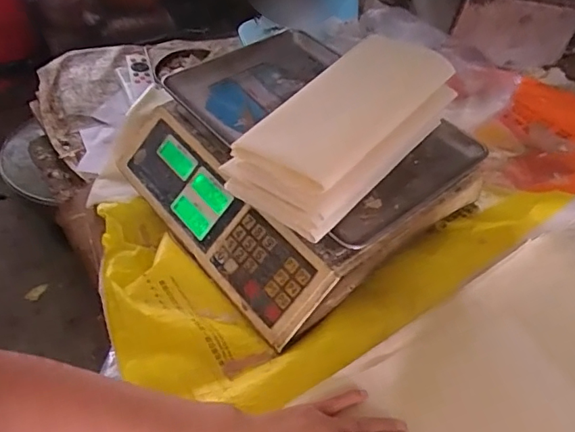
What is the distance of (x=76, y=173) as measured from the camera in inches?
28.73

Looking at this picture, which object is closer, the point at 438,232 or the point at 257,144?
the point at 257,144

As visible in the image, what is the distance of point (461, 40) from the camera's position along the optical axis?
0.82m

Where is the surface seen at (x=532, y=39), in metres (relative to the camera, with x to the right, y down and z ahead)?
(0.433, -0.311, 0.884)

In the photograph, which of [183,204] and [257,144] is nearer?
[257,144]

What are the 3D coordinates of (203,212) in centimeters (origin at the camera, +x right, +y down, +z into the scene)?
(-9.6, -0.3, 57.0)

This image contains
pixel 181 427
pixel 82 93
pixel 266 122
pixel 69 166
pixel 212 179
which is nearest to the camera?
pixel 181 427

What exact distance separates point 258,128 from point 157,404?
263 millimetres

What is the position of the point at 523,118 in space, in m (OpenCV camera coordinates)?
(0.370, -0.153, 0.784)

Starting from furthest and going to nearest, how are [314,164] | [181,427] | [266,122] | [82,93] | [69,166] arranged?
[82,93], [69,166], [266,122], [314,164], [181,427]

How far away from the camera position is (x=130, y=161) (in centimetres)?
63.5

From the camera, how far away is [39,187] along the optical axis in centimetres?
102.3

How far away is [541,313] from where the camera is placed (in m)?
0.53

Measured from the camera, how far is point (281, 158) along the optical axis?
0.45m

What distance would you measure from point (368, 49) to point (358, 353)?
12.78 inches

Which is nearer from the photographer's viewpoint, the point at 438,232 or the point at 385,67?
the point at 385,67

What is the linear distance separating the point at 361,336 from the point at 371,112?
220 millimetres

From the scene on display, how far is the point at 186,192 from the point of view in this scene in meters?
0.58

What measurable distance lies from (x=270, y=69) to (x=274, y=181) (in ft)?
0.84

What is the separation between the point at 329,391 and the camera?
0.45m

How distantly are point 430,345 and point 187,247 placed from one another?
28.0 cm

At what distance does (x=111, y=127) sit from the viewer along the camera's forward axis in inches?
31.15

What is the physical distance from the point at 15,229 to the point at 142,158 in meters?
0.78
